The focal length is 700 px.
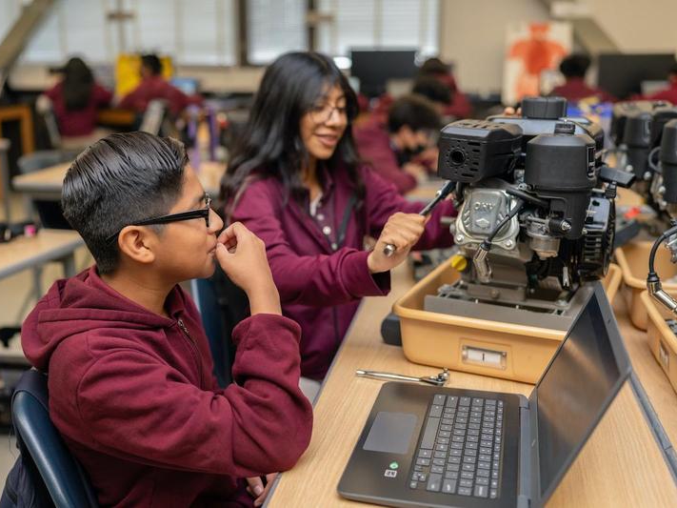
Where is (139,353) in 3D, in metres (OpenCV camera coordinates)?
(-0.28, 0.14, 1.00)

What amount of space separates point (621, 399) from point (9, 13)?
26.7 ft

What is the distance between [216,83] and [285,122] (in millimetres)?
5802

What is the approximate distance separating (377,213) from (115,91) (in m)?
5.81

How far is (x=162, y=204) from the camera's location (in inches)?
43.1

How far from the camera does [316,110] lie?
69.1 inches

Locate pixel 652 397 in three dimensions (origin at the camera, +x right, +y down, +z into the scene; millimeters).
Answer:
(547, 250, 1236)

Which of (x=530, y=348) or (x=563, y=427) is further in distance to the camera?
(x=530, y=348)

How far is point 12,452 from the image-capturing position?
1136 millimetres

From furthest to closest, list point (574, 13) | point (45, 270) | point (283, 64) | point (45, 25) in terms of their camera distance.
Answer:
point (45, 25), point (574, 13), point (45, 270), point (283, 64)

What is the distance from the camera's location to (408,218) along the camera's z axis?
1.37 metres

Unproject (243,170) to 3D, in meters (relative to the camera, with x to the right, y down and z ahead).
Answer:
(-0.24, -0.21, 1.77)

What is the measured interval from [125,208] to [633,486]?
0.84m

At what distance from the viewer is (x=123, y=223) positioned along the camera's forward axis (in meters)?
1.08

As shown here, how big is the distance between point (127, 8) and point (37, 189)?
4.62m

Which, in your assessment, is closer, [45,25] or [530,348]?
[530,348]

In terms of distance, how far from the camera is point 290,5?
693 cm

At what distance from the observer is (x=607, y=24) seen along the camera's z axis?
6.22 m

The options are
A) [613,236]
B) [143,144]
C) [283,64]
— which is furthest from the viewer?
[283,64]

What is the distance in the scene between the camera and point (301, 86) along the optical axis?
68.7 inches

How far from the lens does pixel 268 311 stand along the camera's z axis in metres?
1.13

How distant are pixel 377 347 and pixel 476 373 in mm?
237

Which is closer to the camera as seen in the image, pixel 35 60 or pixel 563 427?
pixel 563 427
